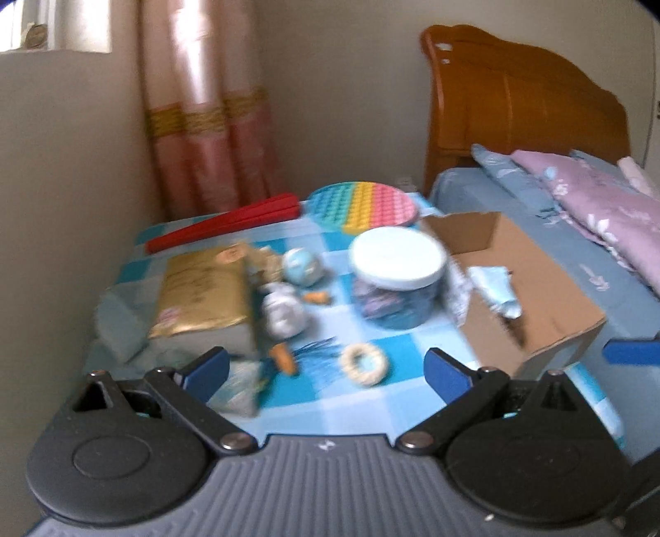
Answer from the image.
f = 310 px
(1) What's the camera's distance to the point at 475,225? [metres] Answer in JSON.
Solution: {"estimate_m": 0.394}
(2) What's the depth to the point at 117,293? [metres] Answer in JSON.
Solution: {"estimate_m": 0.377}
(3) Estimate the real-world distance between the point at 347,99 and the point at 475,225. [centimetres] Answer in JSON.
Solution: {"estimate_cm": 93.5}
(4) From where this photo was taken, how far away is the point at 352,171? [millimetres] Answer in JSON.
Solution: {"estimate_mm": 1264}
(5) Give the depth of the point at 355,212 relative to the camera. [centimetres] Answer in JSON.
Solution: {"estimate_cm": 52.5}
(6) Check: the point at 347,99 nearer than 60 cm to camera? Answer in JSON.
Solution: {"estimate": false}
